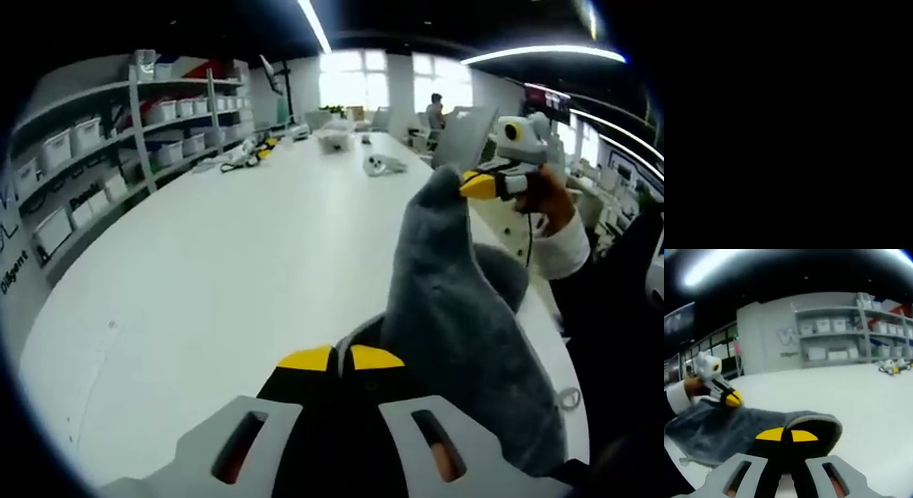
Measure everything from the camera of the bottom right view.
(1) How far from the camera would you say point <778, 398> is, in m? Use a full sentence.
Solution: In camera coordinates, point <778, 398> has a depth of 0.459 m.
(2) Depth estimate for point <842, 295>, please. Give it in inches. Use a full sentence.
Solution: Point <842, 295> appears at a camera distance of 86.6 in.
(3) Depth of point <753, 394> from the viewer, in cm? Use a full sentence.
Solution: The distance between the lens and point <753, 394> is 54.4 cm.
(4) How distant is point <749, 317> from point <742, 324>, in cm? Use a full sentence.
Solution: A straight line from point <742, 324> to point <749, 317> would be 28.1 cm long.
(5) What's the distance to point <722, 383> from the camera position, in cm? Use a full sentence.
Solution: Along the camera's viewing axis, point <722, 383> is 29.8 cm out.
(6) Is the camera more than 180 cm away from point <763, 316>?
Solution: Yes.
